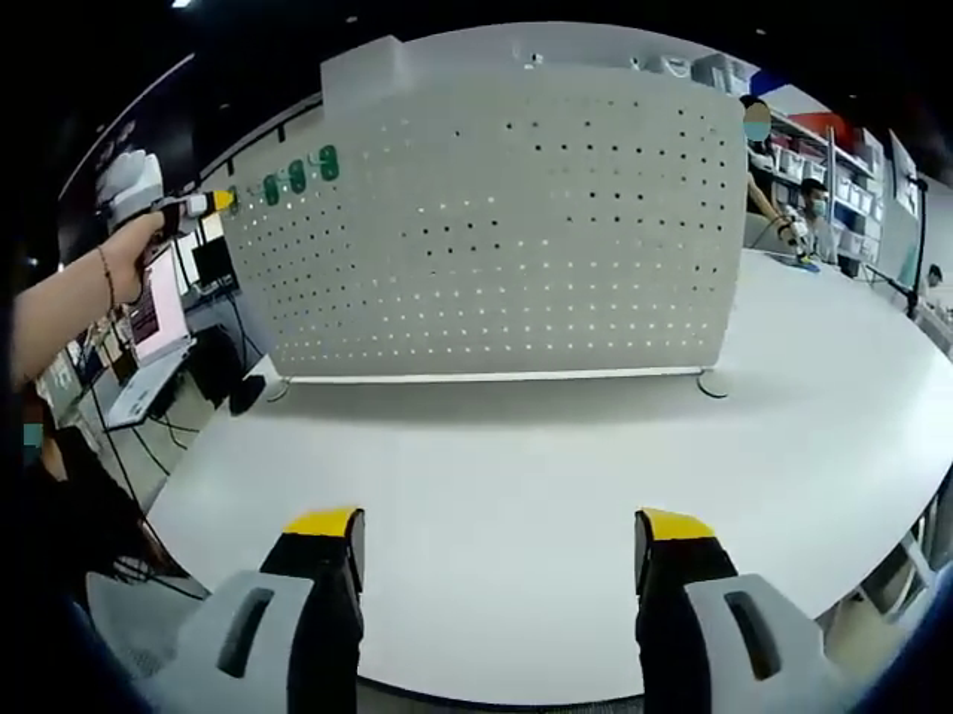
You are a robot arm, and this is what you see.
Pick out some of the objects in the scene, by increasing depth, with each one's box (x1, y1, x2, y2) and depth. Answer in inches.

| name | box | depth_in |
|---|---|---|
| green plastic hook | [319, 144, 340, 181] | 10.7 |
| green plastic hook | [287, 159, 307, 193] | 10.8 |
| green plastic hook | [262, 174, 280, 207] | 11.0 |
| gray pegboard | [225, 67, 746, 376] | 11.7 |

